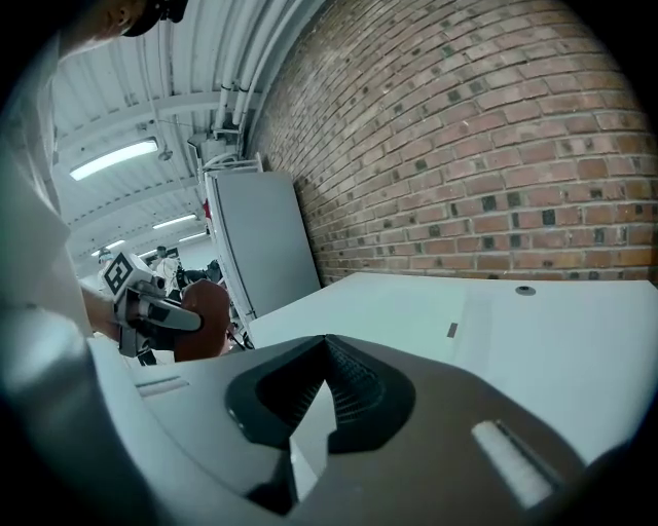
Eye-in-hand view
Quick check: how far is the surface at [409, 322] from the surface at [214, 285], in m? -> 0.421 m
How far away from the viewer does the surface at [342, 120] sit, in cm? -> 60.7 cm
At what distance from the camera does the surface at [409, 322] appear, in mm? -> 338 mm
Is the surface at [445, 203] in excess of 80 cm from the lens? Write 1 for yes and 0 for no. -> 0
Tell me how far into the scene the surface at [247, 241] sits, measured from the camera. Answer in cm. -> 83.3 cm
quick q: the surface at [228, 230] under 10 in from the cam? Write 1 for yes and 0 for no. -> 0
